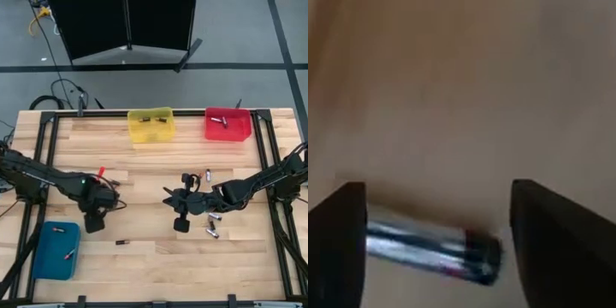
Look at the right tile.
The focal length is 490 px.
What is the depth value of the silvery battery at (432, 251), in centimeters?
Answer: 14.1 cm
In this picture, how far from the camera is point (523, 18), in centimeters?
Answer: 12.2 cm
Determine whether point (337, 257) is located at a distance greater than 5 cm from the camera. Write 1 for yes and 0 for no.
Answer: 1
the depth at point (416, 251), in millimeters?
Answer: 141 mm
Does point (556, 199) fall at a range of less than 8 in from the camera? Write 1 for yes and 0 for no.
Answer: 1
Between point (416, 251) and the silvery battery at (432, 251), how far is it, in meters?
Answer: 0.004 m
